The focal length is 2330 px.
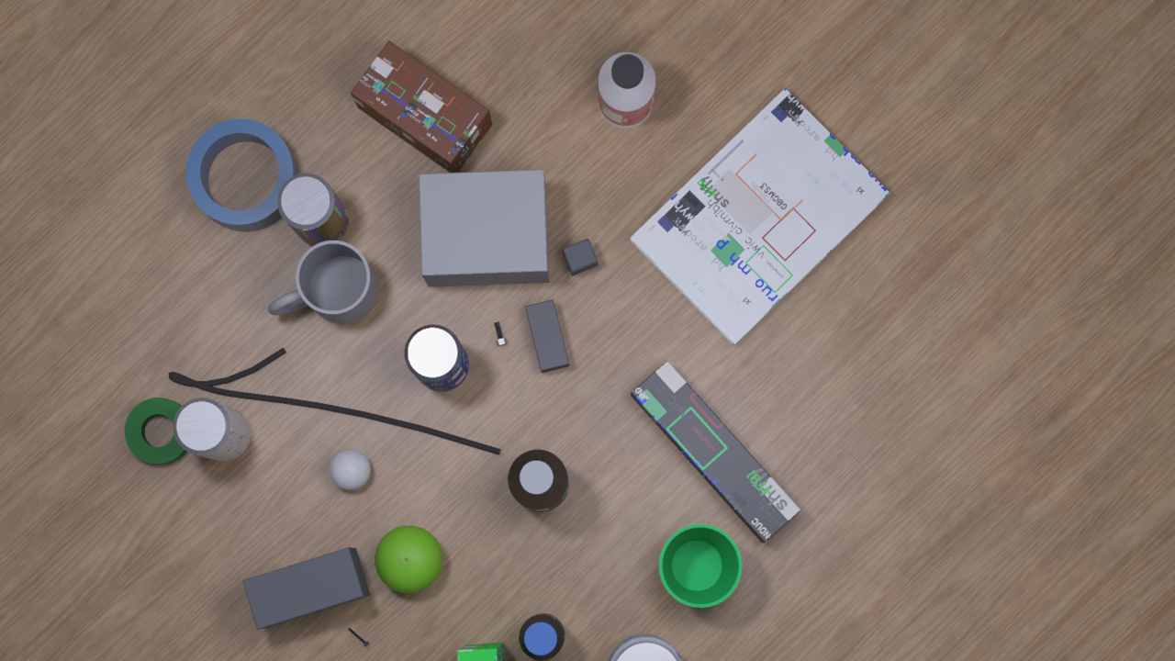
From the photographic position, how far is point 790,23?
2.310m

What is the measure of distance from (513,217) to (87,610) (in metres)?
0.563

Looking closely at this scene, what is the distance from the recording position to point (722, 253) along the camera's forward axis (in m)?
2.270

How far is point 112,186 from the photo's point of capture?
2.295 metres

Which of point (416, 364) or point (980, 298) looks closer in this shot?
point (416, 364)

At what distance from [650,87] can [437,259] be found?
25.7 cm

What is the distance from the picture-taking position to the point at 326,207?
84.94 inches

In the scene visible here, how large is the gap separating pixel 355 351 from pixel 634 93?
0.377 meters

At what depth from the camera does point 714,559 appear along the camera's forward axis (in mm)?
2253

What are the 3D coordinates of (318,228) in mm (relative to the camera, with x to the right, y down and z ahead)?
(-250, -95, 2165)

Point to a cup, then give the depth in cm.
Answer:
[700,565], 225.3 cm

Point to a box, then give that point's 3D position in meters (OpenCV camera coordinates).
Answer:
(421, 107), at (-0.158, -0.213, 2.226)

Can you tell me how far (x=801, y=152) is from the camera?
2279mm

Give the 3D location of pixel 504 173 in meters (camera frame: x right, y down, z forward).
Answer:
(-0.079, -0.148, 2.202)

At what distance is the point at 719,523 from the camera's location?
7.418 ft

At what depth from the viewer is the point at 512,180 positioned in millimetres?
2201

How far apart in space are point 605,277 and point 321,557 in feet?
1.275

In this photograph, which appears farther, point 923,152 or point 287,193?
point 923,152
